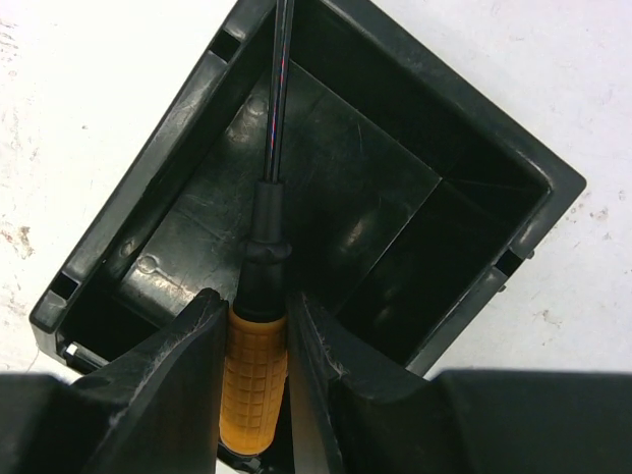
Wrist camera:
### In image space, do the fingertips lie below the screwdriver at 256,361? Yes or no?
No

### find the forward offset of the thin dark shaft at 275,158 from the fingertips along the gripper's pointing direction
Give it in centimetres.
1.9 cm

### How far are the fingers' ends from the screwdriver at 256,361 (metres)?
0.021 m

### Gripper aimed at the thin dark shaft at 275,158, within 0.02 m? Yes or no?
No

